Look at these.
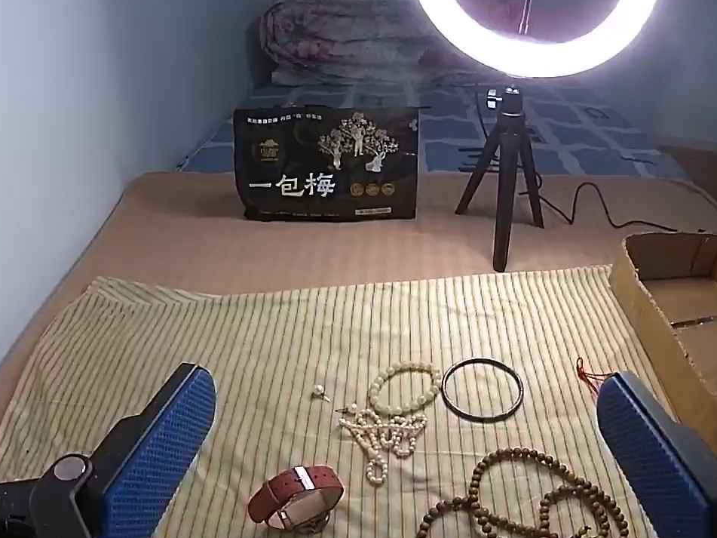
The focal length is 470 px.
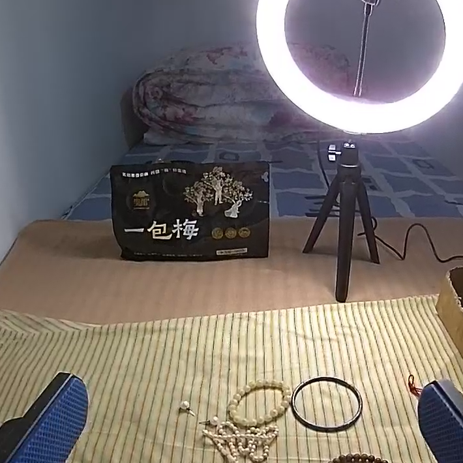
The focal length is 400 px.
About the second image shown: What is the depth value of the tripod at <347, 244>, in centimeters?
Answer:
52.2
